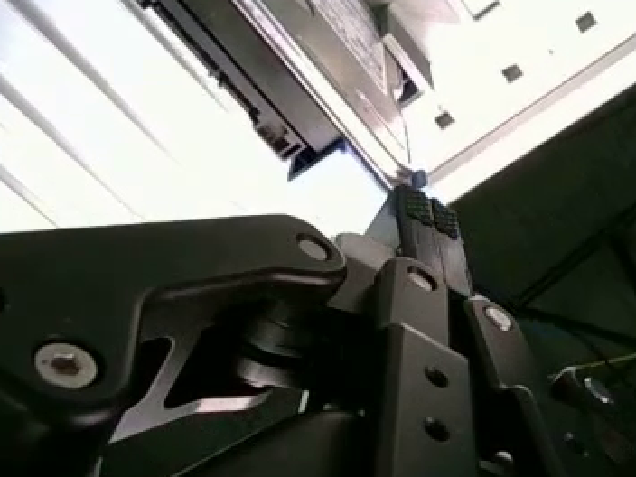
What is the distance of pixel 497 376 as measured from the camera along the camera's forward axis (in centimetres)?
10.8

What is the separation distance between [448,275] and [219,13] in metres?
0.093

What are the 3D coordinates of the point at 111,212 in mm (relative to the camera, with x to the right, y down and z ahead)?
(-112, -14, 399)

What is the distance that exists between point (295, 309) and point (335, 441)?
0.095 feet

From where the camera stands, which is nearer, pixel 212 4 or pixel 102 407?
pixel 102 407

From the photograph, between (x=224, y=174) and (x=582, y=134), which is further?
(x=582, y=134)

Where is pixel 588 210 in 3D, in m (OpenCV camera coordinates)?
(0.498, -0.052, 1.288)

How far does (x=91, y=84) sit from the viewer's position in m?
0.360

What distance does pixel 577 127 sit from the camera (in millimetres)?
1217

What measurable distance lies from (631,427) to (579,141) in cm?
120.4

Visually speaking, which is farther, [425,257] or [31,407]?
[425,257]

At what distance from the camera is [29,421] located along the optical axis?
0.224 ft

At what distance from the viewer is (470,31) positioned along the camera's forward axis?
0.327 m

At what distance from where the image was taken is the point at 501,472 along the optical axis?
9.1 centimetres

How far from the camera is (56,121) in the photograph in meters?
0.372

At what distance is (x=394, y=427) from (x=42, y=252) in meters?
0.046

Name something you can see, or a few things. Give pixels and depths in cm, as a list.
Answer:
- disk (270, 13): 18.8 cm

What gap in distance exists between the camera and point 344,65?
21.9 centimetres
